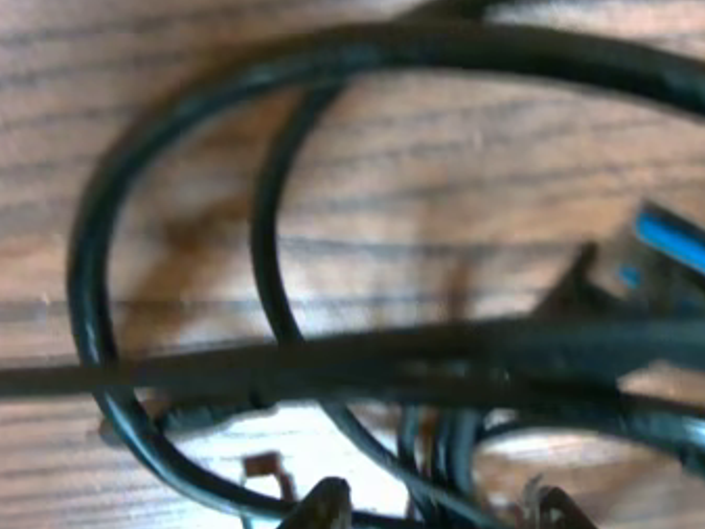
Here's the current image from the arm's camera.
(1) How far away does pixel (61, 34) sit from the point where this was shot (cm)?
Solution: 11.6 centimeters
(2) How far from the camera would you say pixel (21, 425) is (cm)?
Solution: 14.1 centimeters
(3) What's the range from the camera to pixel (7, 371) (cm)?
Solution: 13.4 centimeters
(4) Camera-to-pixel (580, 266) range (cm)?
Solution: 13.5 centimeters
(5) Tell me how far it is between pixel (459, 279) and pixel (61, 34). Answer in cm.
Solution: 8.0 centimeters
(6) Give me the depth of pixel (459, 279). Answer in cm.
Solution: 13.5 centimeters
(7) I want to know how far pixel (13, 258) is from the camera. Answer in cm.
Solution: 12.8 centimeters
(8) Depth to pixel (143, 147), please. Answer in cm.
Solution: 12.1 centimeters
